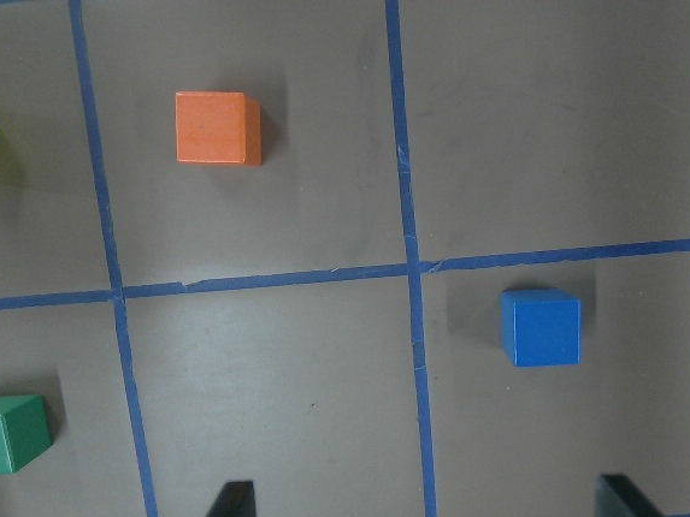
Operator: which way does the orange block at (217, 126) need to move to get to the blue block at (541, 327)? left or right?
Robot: right
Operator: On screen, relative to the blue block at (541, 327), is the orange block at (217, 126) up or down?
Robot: up
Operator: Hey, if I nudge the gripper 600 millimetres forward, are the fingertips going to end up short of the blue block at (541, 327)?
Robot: no
